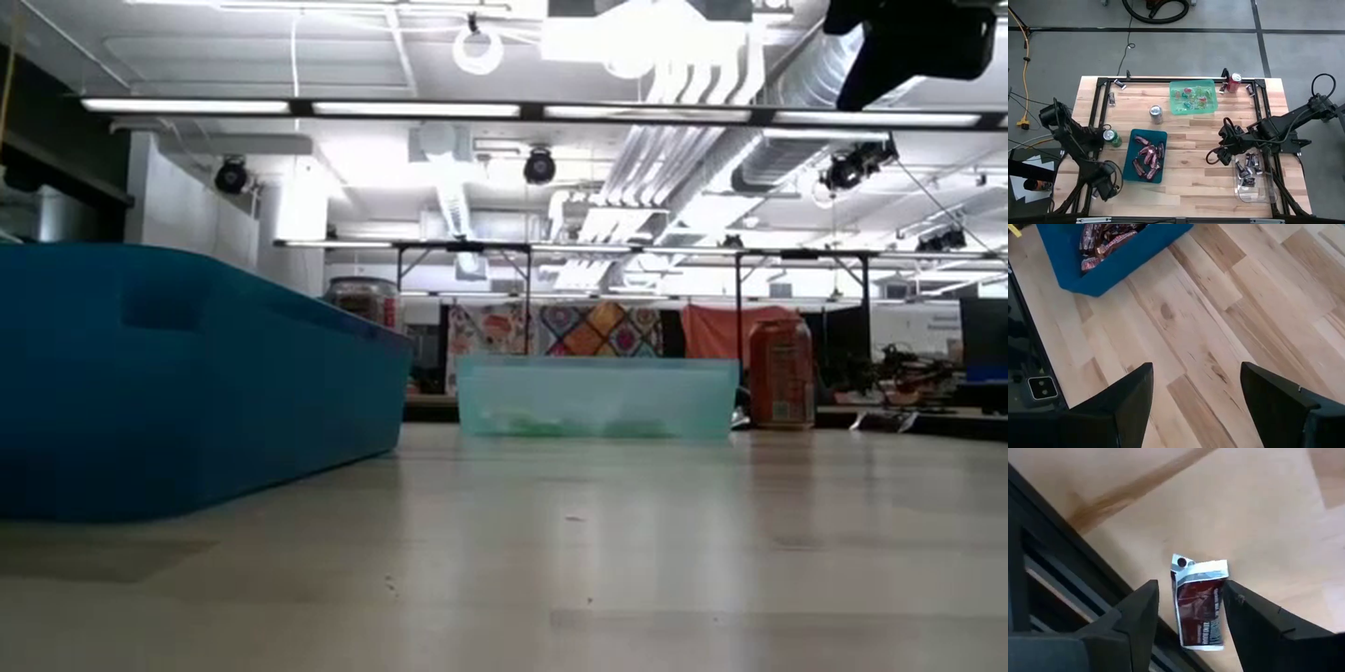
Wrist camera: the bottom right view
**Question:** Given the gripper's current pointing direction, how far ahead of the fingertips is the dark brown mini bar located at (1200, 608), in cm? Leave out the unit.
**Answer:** 0.5

